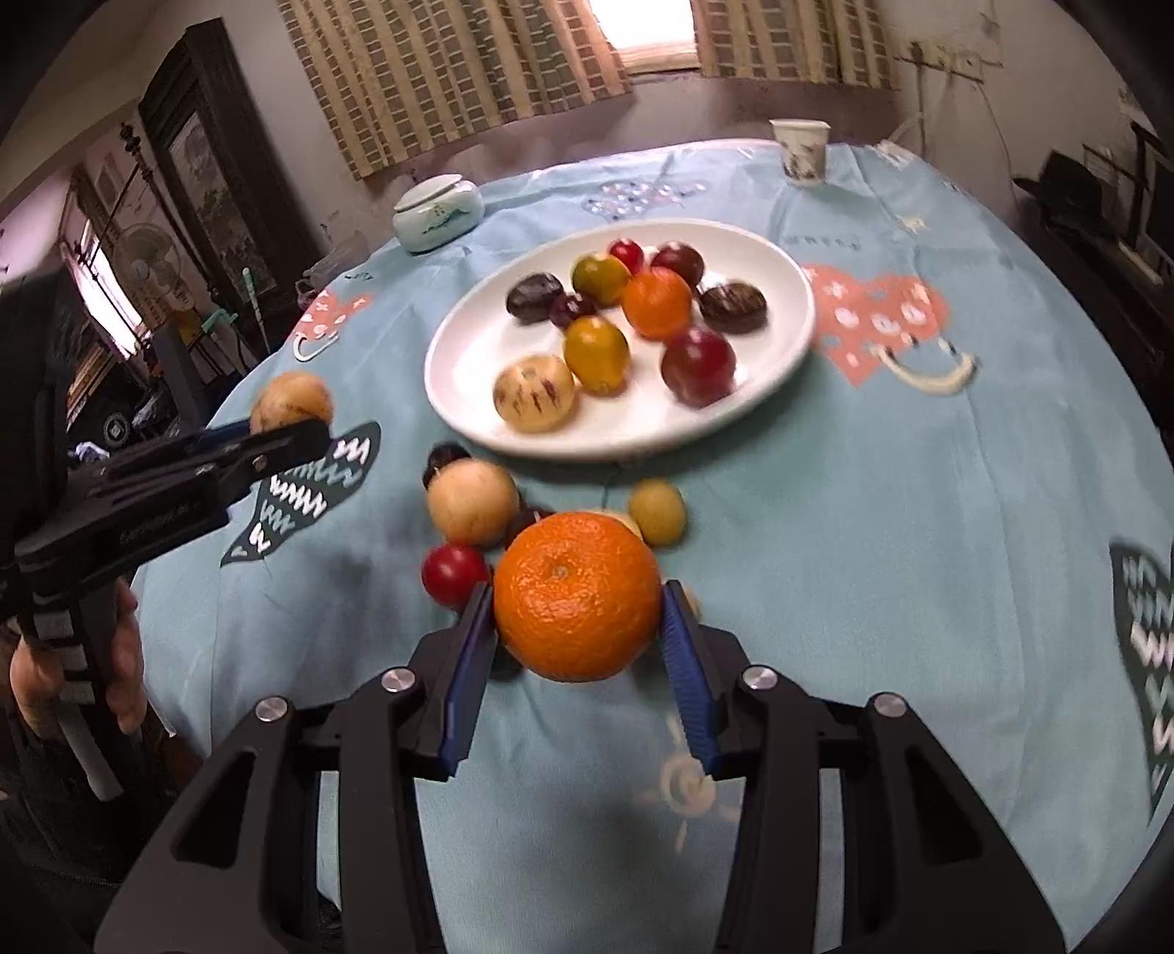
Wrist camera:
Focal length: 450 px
Does the tan round fruit located at (475, 501) surpass 0.02 meters in width? (yes/no)
yes
What's the z-distance of the white oval plate located at (478, 339) from the camera, in meters?
About 0.325 meters from the camera.
